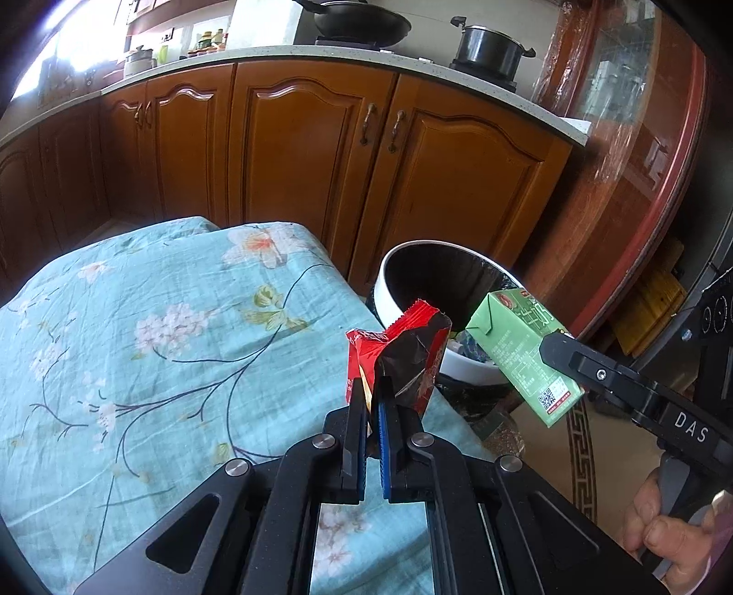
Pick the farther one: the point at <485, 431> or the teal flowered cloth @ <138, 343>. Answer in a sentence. The point at <485, 431> is more distant.
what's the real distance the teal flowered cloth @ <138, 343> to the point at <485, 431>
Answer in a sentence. The distance is about 52 cm.
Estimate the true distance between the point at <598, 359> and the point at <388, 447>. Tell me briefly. Just about 11 cm.
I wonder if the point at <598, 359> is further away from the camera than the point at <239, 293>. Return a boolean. False
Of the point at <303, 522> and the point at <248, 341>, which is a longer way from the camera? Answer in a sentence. The point at <248, 341> is the farther one.
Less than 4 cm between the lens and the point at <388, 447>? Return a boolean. False
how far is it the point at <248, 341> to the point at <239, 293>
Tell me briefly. 6 cm
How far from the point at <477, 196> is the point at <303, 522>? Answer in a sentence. It comes to 74 cm.
